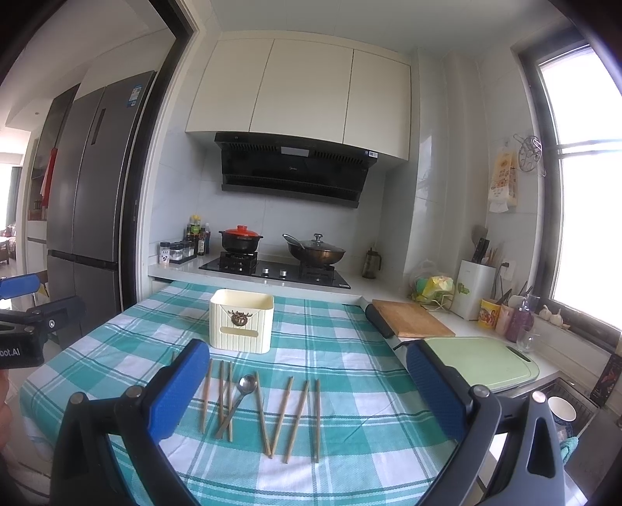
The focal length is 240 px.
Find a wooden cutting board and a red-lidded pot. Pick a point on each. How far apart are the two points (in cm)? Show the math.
Wooden cutting board: at (409, 320), depth ≈ 73.9 cm
Red-lidded pot: at (240, 239), depth ≈ 122.7 cm
Offset across the image ≈ 76.7 cm
Depth offset = 122.7 − 73.9 = 48.8 cm
Straight-line distance = √(offset across the image² + depth offset²) = √(76.7² + 48.8²) = 90.9 cm
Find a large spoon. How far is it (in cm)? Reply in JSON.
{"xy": [247, 385], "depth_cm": 43.1}
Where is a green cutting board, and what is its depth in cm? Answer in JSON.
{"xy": [484, 361], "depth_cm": 48.0}
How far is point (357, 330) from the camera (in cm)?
81.2
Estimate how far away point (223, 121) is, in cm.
105.8
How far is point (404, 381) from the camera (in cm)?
51.8
